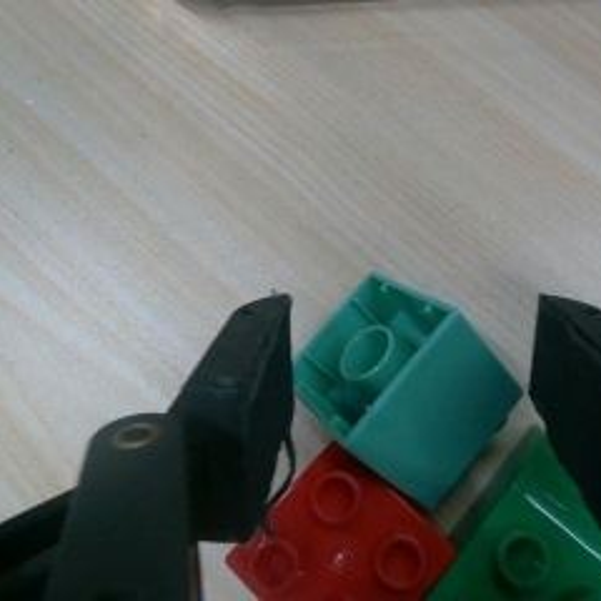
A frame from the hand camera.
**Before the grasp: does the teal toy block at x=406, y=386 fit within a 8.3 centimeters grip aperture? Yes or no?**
Yes

